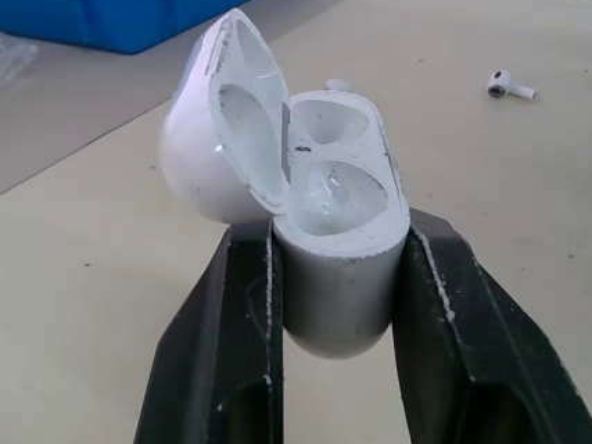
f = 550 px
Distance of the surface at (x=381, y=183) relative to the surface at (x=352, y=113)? 3.2 cm
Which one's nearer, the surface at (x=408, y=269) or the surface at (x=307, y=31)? the surface at (x=408, y=269)
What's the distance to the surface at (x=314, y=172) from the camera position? 9.1 cm
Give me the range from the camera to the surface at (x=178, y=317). 7.2 cm
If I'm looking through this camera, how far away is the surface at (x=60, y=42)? 41.6 cm
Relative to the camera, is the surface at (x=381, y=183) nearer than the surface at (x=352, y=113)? yes
